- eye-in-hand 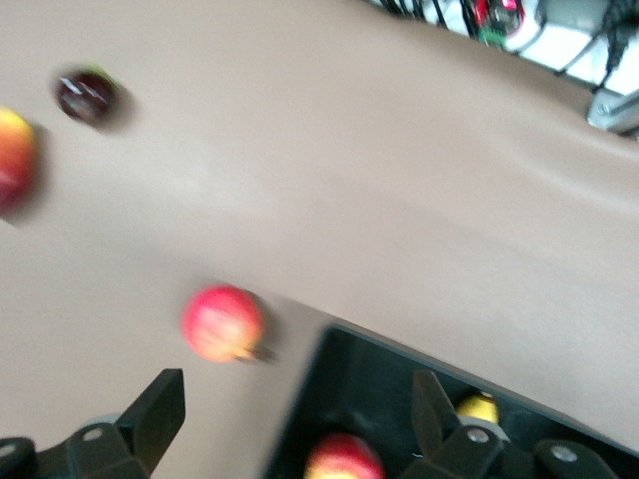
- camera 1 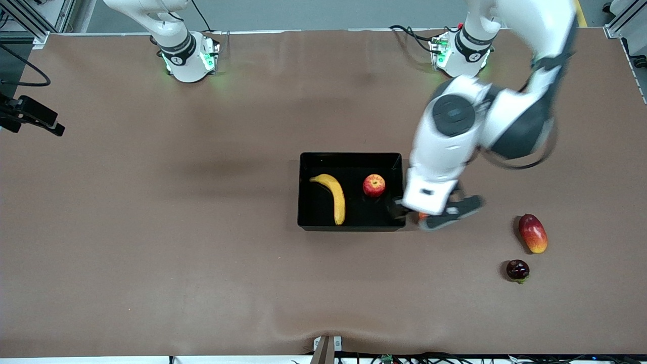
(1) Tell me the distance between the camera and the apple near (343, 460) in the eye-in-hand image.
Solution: 37.5 centimetres
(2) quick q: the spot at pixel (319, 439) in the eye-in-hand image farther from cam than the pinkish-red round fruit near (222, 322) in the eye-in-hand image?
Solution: yes
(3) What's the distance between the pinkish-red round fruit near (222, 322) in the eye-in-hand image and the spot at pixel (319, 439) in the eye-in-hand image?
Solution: 18.5 centimetres
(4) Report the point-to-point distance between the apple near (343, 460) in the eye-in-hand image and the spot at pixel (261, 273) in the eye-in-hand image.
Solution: 21.4 centimetres
